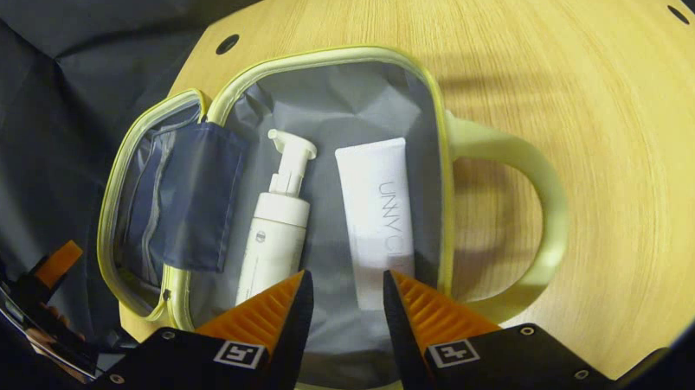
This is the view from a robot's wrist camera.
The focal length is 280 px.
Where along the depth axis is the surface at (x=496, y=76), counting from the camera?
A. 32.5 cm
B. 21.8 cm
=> B. 21.8 cm
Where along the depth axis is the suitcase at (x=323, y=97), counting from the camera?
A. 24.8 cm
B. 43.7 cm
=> A. 24.8 cm
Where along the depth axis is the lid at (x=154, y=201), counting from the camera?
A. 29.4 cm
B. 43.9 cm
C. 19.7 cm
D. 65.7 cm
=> A. 29.4 cm
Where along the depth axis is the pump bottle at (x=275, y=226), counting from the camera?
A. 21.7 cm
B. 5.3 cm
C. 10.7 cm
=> A. 21.7 cm
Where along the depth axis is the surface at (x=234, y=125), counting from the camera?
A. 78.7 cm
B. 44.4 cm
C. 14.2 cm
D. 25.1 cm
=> D. 25.1 cm
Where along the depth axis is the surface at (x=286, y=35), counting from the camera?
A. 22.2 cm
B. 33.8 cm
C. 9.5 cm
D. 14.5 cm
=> B. 33.8 cm
